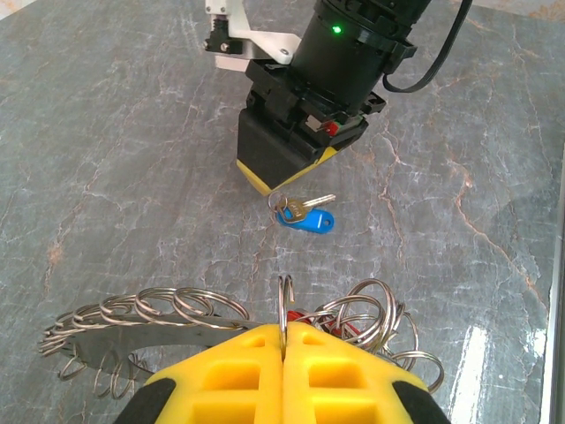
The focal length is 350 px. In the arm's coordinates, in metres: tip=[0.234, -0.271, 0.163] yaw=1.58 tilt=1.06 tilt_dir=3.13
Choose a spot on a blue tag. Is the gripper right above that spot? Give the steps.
Blue tag: pixel (319, 221)
Going straight down, the gripper lands at: (279, 404)
Gap right in the image ≈ 0.034 m
Gap up in the image ≈ 0.134 m
Image right, in the arm's axes = (cos(yaw), sin(yaw)) = (cos(1.58), sin(1.58)) = (-0.009, 1.000)
Image up, in the arm's axes = (-sin(yaw), cos(yaw)) = (-1.000, -0.009)
Move = gap right * image right + gap up * image up = 0.034 * (-0.009, 1.000) + 0.134 * (-1.000, -0.009) = (-0.134, 0.033) m
New position = tip + move = (0.234, -0.271) + (-0.134, 0.033) = (0.100, -0.238) m
Length of the move = sqrt((-0.134)^2 + 0.033^2) = 0.138 m
Lined up (within 0.02 m)? 0.138 >= 0.02, so no
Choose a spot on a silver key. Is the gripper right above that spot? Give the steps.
Silver key: pixel (297, 208)
Going straight down, the gripper lands at: (279, 404)
Gap right in the image ≈ 0.016 m
Gap up in the image ≈ 0.148 m
Image right, in the arm's axes = (cos(yaw), sin(yaw)) = (cos(1.58), sin(1.58)) = (-0.009, 1.000)
Image up, in the arm's axes = (-sin(yaw), cos(yaw)) = (-1.000, -0.009)
Move = gap right * image right + gap up * image up = 0.016 * (-0.009, 1.000) + 0.148 * (-1.000, -0.009) = (-0.148, 0.015) m
New position = tip + move = (0.234, -0.271) + (-0.148, 0.015) = (0.086, -0.256) m
Length of the move = sqrt((-0.148)^2 + 0.015^2) = 0.149 m
Lined up (within 0.02 m)? 0.149 >= 0.02, so no
